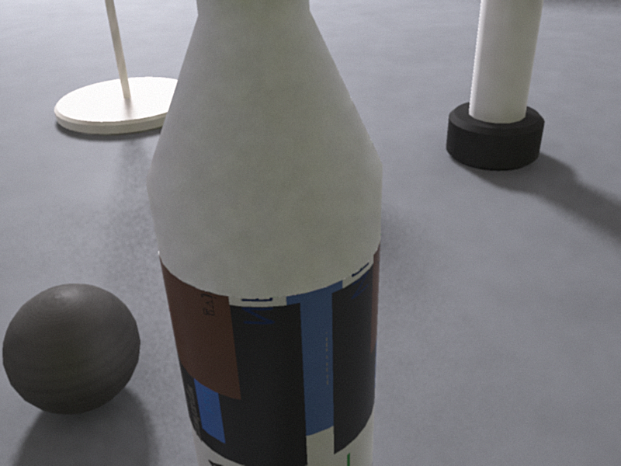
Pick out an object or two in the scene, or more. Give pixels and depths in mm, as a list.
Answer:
- ball (71, 349): 243 mm

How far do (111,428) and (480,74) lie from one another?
35.5 cm

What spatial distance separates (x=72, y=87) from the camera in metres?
0.694

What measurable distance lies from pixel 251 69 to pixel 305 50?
0.045ft

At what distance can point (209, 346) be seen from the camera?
0.159m

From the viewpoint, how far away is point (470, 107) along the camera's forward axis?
483 millimetres

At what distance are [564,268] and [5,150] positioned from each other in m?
0.468

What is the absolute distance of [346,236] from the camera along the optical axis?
0.146 metres

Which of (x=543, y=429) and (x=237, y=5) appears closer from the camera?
(x=237, y=5)

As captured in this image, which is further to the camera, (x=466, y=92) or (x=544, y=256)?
(x=466, y=92)

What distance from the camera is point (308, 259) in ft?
0.468

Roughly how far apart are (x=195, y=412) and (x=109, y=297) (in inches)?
3.98

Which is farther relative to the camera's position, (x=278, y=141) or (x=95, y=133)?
(x=95, y=133)

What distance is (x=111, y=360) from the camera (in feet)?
0.826

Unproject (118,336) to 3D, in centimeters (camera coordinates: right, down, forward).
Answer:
(-8.1, 4.4, 25.6)

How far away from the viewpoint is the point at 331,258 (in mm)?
146

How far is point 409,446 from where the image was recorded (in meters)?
0.253

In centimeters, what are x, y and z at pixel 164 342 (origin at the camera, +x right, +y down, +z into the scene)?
(-7.6, 5.6, 31.3)
